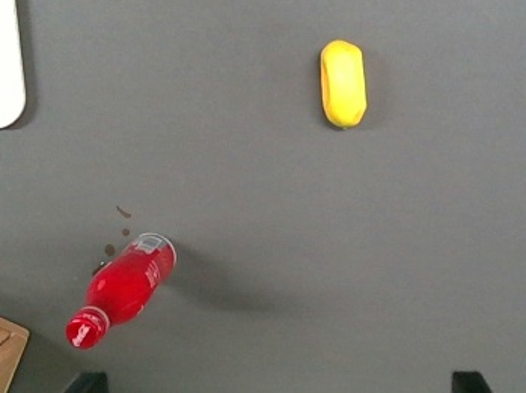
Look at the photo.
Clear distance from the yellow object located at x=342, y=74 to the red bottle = 0.211 meters
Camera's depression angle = 76°
